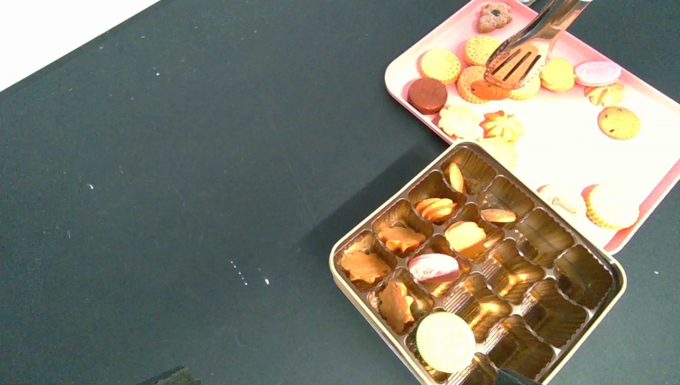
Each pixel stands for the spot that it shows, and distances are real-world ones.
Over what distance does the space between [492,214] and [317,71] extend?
0.264 m

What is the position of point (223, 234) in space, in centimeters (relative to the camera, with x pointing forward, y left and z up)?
(35.7, 12.2, -4.0)

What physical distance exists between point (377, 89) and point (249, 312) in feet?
0.932

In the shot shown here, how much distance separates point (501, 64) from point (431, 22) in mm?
151

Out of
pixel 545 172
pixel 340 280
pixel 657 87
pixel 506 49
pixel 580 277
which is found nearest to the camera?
pixel 340 280

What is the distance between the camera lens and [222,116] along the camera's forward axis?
410 mm

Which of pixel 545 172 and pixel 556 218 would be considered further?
pixel 545 172

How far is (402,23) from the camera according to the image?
1.493 ft

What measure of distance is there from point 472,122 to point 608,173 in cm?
15.1

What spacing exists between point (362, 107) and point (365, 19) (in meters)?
0.139

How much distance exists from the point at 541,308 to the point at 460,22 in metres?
0.355

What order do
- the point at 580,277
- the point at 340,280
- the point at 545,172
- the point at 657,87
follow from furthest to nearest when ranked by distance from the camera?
the point at 657,87
the point at 545,172
the point at 580,277
the point at 340,280

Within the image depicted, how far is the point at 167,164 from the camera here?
1.278 ft

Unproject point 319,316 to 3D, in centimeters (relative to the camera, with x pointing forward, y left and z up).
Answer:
(32.5, 2.2, -11.3)

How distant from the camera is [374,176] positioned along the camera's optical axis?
14.79 inches

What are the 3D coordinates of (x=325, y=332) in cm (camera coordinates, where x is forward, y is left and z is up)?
(32.0, 1.6, -12.6)

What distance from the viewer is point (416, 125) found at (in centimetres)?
39.7

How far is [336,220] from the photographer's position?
35.9cm

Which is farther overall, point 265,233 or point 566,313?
point 265,233

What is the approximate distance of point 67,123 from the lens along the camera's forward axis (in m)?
0.415

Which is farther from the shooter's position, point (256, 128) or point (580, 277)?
point (256, 128)

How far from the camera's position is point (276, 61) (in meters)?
0.438

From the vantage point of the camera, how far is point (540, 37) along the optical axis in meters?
0.304
